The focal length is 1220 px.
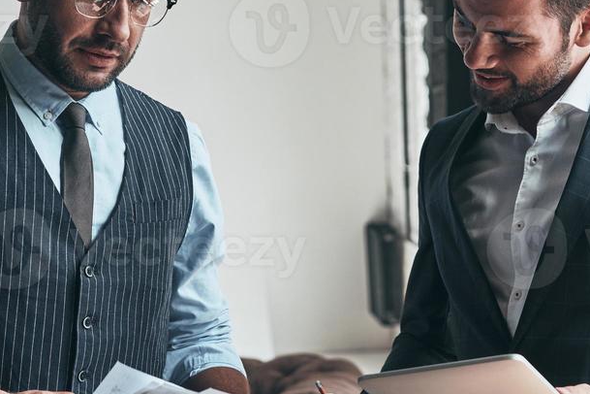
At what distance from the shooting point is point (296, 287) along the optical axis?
226 inches

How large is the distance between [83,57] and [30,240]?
255 millimetres

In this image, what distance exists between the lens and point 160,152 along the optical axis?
176 centimetres

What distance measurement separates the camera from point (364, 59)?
568cm

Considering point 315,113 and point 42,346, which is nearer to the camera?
point 42,346

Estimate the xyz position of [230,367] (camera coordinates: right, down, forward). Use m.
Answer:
(-0.10, 0.25, 1.80)

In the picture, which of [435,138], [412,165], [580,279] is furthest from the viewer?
[412,165]

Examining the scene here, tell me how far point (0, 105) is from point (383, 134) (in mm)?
4125

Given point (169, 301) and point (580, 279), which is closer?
point (580, 279)

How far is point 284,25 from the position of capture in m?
5.60

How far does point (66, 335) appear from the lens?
1.59 metres

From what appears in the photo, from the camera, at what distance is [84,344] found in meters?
1.60

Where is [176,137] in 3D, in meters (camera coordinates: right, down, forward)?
(-0.17, -0.09, 1.80)

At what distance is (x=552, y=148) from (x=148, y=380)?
0.65 meters

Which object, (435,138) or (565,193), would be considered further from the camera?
(435,138)

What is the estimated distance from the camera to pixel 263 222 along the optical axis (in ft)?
18.5

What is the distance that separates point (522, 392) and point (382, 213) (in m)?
4.47

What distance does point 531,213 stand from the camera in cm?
156

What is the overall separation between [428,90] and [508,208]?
244 centimetres

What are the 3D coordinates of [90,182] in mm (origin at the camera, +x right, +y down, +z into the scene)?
(-274, -18, 1650)

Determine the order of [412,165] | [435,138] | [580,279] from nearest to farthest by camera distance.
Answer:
[580,279]
[435,138]
[412,165]

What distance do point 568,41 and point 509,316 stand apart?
0.36 meters

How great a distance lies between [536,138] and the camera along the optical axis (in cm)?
159
